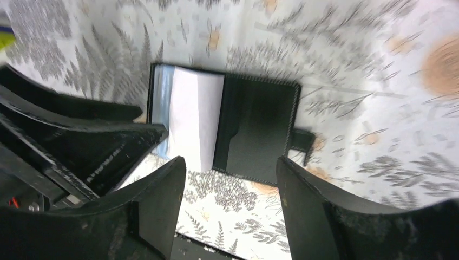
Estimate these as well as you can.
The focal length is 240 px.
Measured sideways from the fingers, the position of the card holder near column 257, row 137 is 0.026 metres to the right.
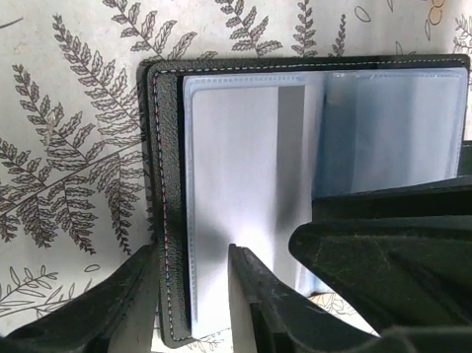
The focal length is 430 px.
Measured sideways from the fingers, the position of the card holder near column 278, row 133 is 0.031 metres to the right.
